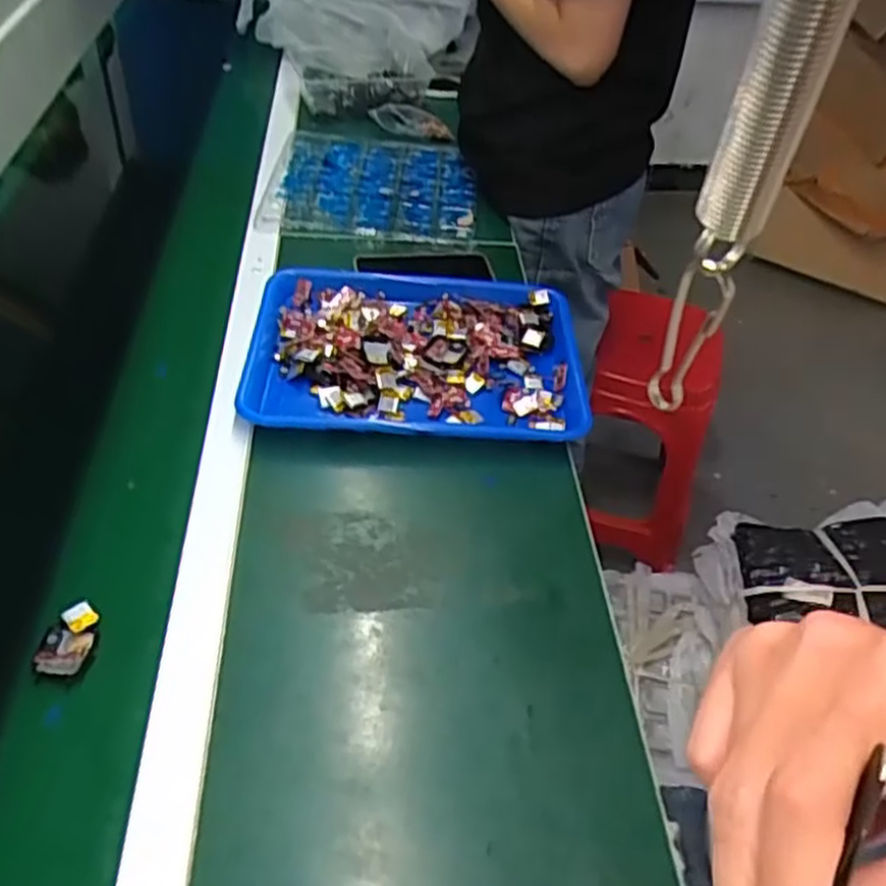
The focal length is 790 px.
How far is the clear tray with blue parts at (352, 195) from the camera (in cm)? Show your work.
Endpoints: (269, 180), (477, 197)
Real size ≈ 29.1 cm
Size in pixels = √((477 − 269)² + (197 − 180)²) = 209 px
Distance = focal length × real size / size in pixels = 790 × 29.1 / 209 = 110.0 cm
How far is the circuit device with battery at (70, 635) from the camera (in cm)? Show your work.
Endpoints: (88, 601), (48, 677)
Real size ≈ 6.2 cm
Size in pixels = √((88 − 48)² + (677 − 601)²) = 86 px
Distance = focal length × real size / size in pixels = 790 × 6.2 / 86 = 57.0 cm
